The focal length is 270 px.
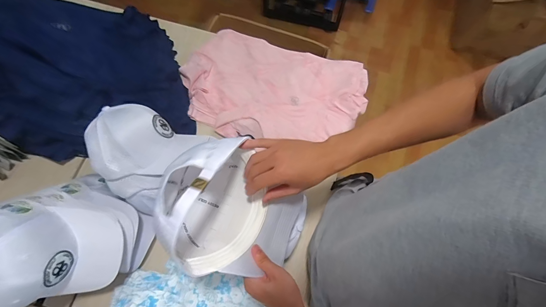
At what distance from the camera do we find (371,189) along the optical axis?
411 mm

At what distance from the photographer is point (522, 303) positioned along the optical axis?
7.36 inches

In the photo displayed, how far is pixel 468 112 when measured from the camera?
0.389 metres

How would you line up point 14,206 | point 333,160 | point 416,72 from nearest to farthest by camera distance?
1. point 333,160
2. point 14,206
3. point 416,72

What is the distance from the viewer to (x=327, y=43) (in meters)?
1.793

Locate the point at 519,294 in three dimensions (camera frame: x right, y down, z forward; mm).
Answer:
(172, 98, 190)

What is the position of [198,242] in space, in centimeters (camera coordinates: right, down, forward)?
(-12.4, 14.7, 45.2)

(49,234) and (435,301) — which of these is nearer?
(435,301)

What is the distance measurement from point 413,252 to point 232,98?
2.019 ft

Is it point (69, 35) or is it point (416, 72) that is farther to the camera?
point (416, 72)

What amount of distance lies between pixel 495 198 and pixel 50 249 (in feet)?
2.026

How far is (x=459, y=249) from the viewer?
24.0 cm

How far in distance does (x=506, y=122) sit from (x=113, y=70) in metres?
0.758

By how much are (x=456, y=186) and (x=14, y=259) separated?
1.970 feet

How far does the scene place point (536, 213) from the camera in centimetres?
19.7

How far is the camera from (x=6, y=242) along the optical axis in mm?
410

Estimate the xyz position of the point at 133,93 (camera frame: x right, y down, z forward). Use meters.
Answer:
(-0.355, -0.152, 0.695)

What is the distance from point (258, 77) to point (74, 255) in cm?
60.7

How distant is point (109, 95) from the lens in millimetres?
674

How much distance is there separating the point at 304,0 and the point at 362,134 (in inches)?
68.87

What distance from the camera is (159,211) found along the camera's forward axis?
1.119 feet

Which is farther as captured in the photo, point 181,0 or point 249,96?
point 181,0

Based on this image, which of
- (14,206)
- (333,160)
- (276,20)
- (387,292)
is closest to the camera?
(387,292)
